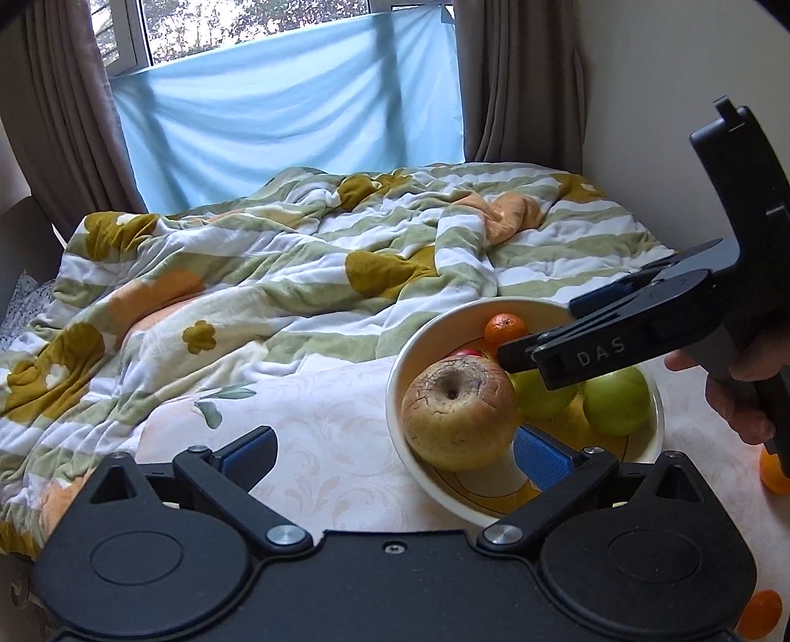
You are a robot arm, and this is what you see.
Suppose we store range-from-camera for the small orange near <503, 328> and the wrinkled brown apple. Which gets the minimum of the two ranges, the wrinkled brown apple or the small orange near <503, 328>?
the wrinkled brown apple
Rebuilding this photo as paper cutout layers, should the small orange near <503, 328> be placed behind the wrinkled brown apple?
yes
